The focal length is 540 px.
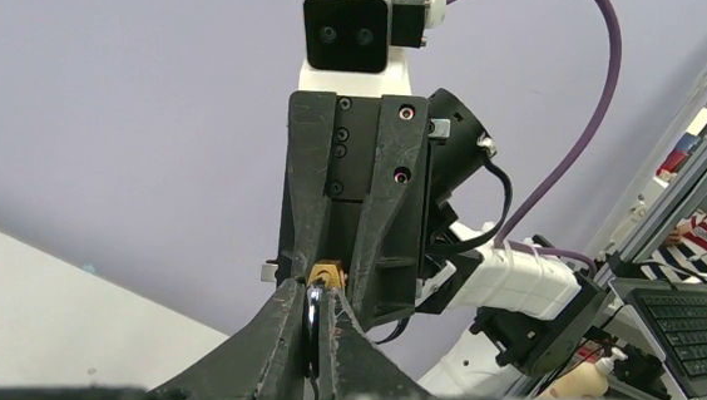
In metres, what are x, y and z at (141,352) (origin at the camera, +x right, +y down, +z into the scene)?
(-0.313, 0.225, 0.772)

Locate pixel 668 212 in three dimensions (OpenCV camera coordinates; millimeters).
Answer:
(417, 18, 731)

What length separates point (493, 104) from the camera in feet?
2.624

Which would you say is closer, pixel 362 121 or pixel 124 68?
pixel 362 121

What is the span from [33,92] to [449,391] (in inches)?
29.16

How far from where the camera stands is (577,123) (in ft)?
2.636

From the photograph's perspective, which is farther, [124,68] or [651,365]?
[651,365]

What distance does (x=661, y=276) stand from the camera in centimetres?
79.7

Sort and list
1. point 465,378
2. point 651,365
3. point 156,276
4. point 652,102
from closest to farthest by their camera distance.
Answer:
1. point 465,378
2. point 652,102
3. point 156,276
4. point 651,365

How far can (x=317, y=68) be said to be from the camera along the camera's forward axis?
0.917 ft

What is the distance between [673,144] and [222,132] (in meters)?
0.658

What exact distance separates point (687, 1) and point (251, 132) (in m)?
0.613

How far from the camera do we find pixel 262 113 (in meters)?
0.800

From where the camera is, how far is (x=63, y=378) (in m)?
0.682

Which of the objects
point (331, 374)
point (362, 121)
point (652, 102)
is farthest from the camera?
point (652, 102)

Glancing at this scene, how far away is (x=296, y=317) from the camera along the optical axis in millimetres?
117

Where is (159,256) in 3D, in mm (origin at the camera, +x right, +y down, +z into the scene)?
(-329, 96, 903)

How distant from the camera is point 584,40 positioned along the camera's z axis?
0.759 meters

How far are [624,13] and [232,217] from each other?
24.79 inches

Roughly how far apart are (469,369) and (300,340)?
50.8 cm

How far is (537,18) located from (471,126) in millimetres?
493

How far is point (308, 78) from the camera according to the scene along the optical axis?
0.912 feet

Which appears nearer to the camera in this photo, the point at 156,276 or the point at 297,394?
the point at 297,394
